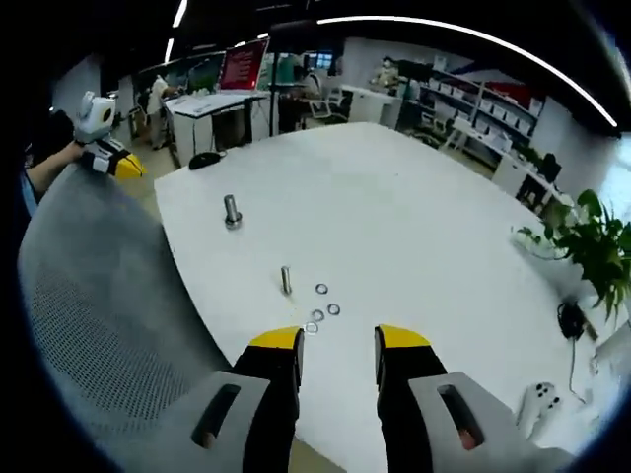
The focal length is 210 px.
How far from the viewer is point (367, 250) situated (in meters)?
0.38

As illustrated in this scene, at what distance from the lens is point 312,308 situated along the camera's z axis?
0.945 ft

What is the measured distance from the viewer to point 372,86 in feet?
12.69

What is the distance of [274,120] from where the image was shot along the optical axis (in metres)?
2.30

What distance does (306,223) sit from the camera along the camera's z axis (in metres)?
0.41

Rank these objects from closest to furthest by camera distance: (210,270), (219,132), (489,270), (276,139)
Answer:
(210,270), (489,270), (276,139), (219,132)

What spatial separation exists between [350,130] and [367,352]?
96.4 centimetres

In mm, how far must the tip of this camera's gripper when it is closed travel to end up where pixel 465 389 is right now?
92

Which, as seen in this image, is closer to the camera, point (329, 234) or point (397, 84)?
point (329, 234)

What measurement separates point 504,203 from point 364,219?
0.72m

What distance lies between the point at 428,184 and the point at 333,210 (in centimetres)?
37.2

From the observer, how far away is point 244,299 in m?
0.28

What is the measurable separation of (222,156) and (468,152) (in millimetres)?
5216

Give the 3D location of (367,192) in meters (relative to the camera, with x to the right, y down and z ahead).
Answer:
(0.098, -0.113, 0.525)

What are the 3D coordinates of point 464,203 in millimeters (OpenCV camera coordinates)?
(443, -107, 573)

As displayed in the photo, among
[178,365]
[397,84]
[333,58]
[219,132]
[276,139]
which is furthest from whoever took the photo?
[333,58]

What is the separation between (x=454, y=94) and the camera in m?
3.55

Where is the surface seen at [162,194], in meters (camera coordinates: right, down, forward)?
(-0.472, -0.118, 0.440)

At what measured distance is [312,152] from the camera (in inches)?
26.54

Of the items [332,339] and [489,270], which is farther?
[489,270]

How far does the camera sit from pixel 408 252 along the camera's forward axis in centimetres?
39.0

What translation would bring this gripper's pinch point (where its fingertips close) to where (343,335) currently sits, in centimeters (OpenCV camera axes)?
(0.8, 8.2, 13.6)

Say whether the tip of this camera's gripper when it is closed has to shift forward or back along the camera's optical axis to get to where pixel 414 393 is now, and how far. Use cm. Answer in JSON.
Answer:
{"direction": "back", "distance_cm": 7.9}

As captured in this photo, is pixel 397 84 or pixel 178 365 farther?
pixel 397 84

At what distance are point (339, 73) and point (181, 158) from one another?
432.5 cm

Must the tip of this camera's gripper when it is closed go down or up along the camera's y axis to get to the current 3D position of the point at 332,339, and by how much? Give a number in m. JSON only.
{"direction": "down", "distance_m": 0.085}

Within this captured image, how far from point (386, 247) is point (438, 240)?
14.0 centimetres
